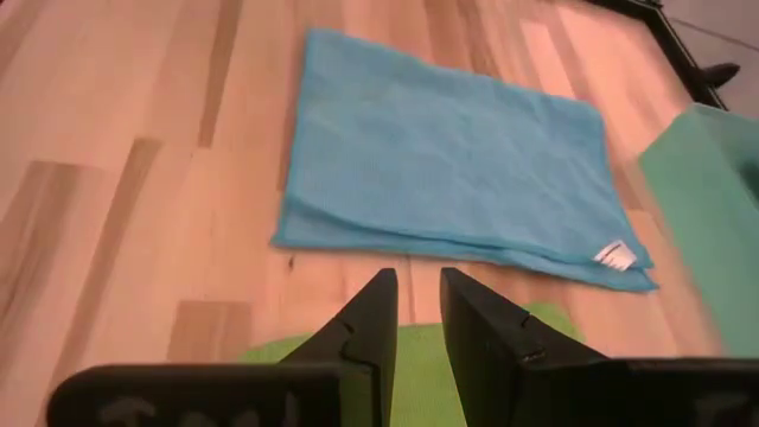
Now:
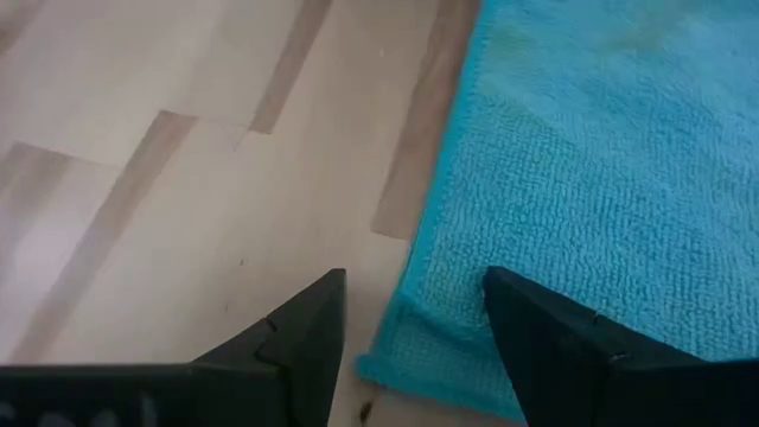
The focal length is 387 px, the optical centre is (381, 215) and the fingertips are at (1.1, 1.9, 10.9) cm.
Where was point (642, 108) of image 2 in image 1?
[382, 128]
